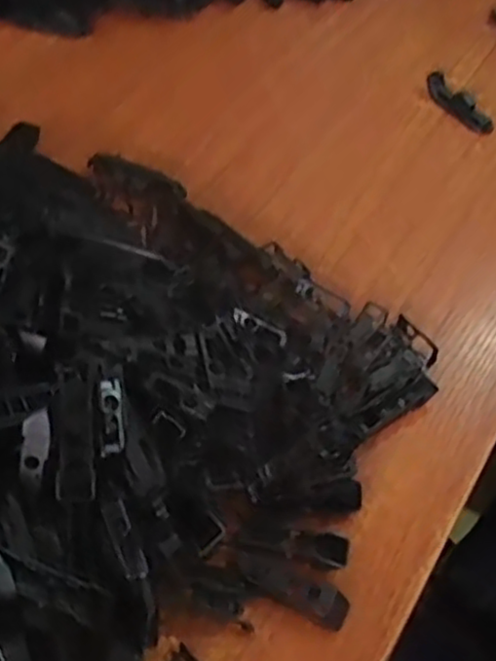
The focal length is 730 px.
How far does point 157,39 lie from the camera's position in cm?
69.8

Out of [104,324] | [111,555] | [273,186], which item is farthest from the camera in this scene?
[273,186]

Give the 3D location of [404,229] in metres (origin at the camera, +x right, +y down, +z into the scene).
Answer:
(0.116, -0.074, 0.557)

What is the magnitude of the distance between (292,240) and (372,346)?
0.368 ft

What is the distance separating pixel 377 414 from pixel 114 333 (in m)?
0.169

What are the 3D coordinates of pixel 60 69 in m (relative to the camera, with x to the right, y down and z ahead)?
(-0.167, -0.230, 0.671)

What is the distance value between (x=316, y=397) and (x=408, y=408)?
6.0 cm

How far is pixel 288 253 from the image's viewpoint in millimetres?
535

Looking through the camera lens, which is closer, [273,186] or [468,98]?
[273,186]

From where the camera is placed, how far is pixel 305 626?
368mm

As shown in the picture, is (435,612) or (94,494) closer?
(94,494)

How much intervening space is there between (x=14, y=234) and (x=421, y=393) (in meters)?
0.270

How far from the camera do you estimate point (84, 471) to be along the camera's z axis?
34.8 centimetres

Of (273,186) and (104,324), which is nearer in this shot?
(104,324)

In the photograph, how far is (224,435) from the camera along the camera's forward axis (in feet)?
1.265

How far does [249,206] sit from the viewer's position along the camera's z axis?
57.7 centimetres

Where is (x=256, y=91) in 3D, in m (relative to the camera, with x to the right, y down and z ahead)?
(0.007, -0.207, 0.666)

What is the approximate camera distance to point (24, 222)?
0.459m

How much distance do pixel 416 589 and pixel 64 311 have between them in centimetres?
24.6

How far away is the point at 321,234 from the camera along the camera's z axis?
0.552 metres

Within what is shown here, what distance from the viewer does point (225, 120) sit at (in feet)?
2.094

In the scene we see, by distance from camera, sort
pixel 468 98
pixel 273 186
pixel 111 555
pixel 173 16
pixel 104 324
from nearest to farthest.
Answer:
pixel 111 555 → pixel 104 324 → pixel 273 186 → pixel 468 98 → pixel 173 16

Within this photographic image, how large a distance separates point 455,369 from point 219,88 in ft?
1.110
